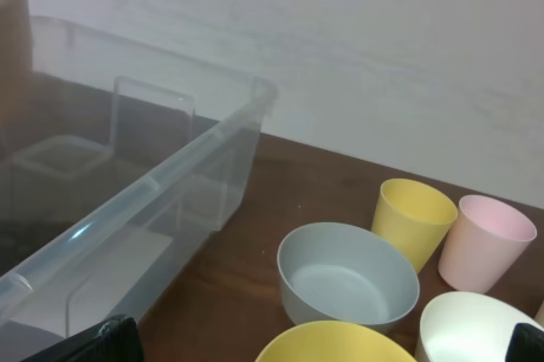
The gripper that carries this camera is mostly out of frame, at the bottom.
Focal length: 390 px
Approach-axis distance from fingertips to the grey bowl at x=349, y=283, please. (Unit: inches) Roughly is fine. Something like 9 in.
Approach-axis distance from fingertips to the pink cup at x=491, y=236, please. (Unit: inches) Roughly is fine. Something like 9 in.
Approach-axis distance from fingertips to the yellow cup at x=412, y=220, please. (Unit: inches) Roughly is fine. Something like 9 in.
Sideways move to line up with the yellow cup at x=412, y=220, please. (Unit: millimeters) Maybe 80 mm to the right.
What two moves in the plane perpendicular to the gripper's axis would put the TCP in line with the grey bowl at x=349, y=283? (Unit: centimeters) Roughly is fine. It's 3 cm to the right and 14 cm down.
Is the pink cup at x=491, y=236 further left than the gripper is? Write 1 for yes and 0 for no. 0
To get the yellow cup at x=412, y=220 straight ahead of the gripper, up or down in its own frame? It's down in the gripper's frame.
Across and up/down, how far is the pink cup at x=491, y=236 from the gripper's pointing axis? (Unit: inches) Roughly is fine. To center the pink cup at x=491, y=236 on the tool axis, the gripper moves 6 in to the right and 4 in down.
